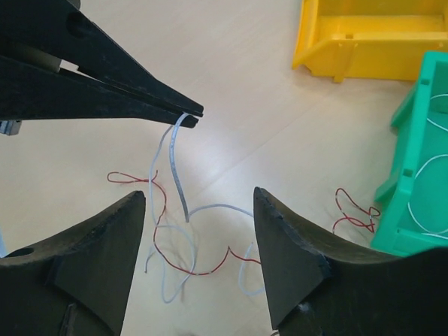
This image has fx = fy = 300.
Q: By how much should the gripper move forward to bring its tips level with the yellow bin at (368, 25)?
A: 0.293 m.
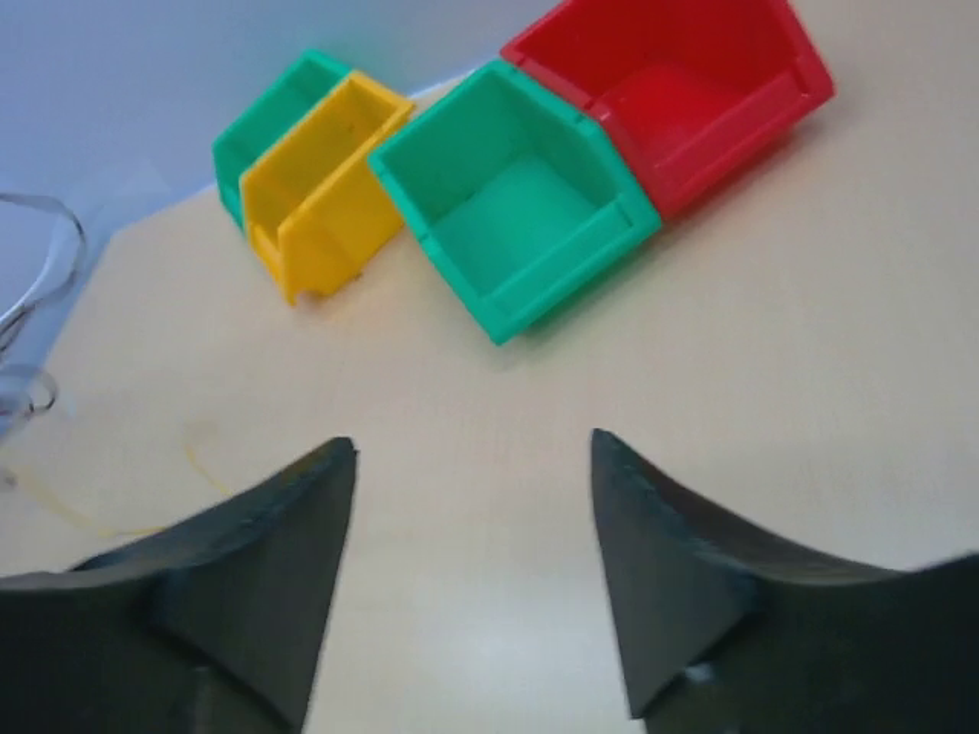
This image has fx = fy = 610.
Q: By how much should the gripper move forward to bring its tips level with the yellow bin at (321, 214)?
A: 0.300 m.
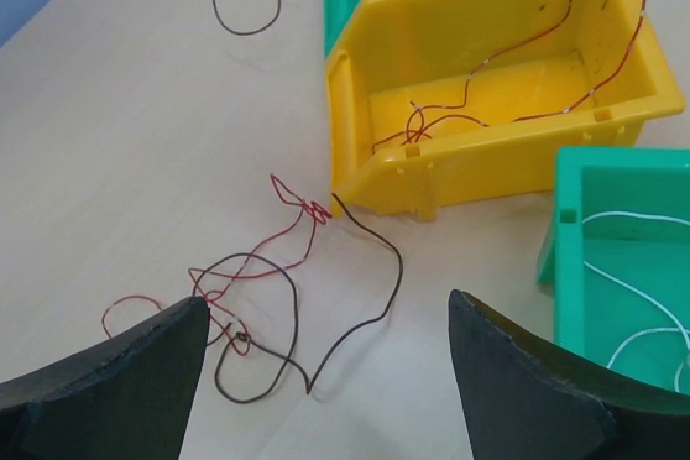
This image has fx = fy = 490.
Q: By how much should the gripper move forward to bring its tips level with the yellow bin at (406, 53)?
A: 0.220 m.
